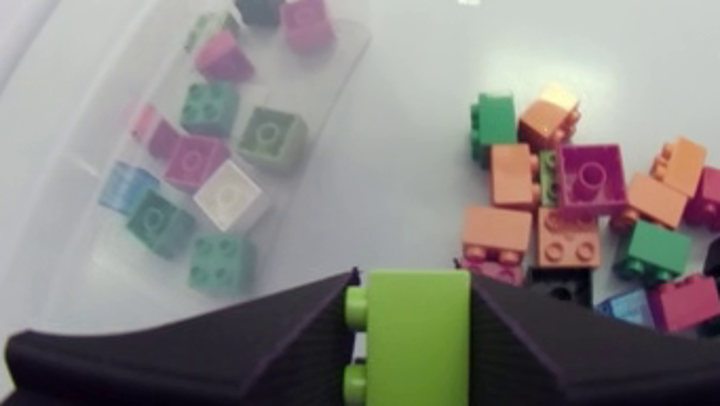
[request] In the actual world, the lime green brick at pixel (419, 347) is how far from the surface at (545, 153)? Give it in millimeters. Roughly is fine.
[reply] 181
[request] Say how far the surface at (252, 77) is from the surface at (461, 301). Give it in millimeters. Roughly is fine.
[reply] 141
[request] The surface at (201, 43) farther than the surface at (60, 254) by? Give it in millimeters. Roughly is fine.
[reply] 44
